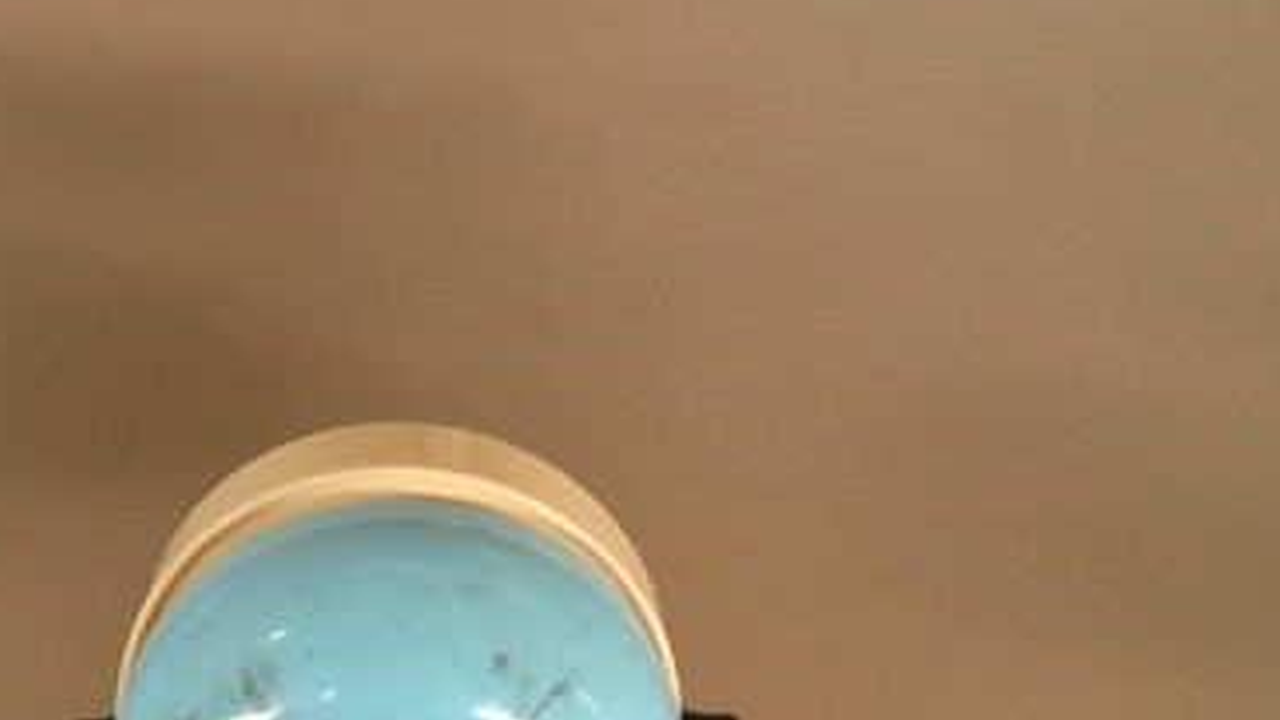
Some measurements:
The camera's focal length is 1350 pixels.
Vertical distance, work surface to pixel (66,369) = 0.000 meters
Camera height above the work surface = 0.351 meters
